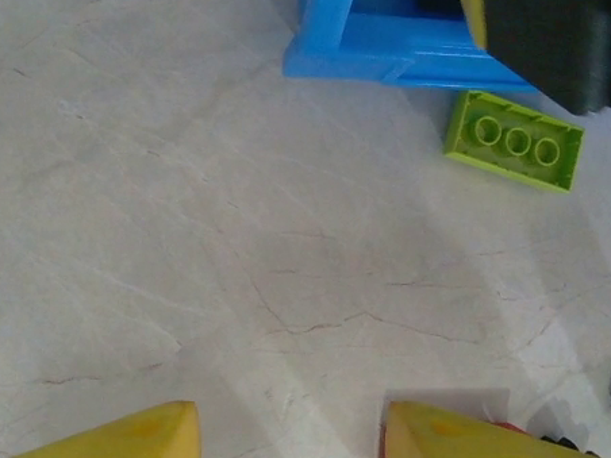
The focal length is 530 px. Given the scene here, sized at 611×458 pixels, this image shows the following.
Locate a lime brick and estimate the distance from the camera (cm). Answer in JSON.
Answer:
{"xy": [515, 139], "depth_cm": 25.0}

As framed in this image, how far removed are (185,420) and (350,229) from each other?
6.46 inches

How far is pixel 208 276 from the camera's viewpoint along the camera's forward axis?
22.3 cm

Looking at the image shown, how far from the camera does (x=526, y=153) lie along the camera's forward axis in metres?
0.25

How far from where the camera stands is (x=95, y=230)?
21.2 cm

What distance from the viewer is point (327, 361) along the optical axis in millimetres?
236

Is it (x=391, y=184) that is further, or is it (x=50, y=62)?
(x=391, y=184)

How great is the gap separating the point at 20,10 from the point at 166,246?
11.0 centimetres

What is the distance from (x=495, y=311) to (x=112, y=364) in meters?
0.17

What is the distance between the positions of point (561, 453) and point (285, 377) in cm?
16.9

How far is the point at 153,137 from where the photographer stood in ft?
0.71

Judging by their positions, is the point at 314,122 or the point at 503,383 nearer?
the point at 314,122

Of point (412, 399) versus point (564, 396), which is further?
point (564, 396)

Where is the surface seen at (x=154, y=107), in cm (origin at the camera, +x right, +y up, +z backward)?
(-6.2, 5.0, -21.7)

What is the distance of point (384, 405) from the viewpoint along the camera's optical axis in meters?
0.24

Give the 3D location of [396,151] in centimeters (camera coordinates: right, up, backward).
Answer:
(4.2, 3.5, -24.4)

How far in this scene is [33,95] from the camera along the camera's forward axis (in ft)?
0.68

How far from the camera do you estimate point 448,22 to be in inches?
7.40
